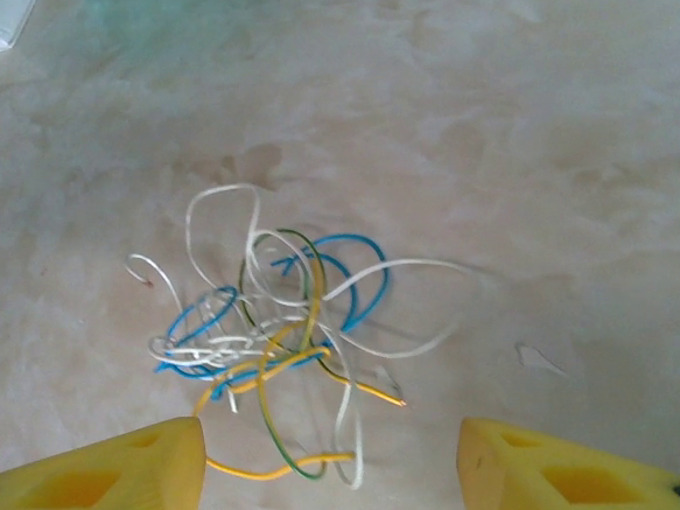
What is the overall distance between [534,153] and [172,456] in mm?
162

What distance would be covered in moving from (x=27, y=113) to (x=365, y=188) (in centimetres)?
31.7

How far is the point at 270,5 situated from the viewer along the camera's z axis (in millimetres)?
277

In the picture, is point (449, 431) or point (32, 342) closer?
point (449, 431)

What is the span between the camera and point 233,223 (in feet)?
0.747

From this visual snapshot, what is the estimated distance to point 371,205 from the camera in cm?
19.8

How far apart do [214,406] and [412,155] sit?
13.8 centimetres

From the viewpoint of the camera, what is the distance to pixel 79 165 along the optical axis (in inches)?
11.96

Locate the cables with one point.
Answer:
(271, 333)

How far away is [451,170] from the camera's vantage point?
0.188 meters

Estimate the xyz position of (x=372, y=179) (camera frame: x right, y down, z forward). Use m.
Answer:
(0.014, -0.033, 0.203)

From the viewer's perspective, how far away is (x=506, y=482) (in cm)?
7.1

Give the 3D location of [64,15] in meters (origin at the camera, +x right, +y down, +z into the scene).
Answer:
(-0.238, -0.207, 0.393)

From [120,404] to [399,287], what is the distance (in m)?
0.147

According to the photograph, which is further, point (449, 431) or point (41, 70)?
point (41, 70)

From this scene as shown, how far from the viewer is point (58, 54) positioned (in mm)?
373

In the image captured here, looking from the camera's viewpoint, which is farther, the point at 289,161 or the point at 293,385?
the point at 289,161

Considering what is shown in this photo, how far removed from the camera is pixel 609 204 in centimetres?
15.9
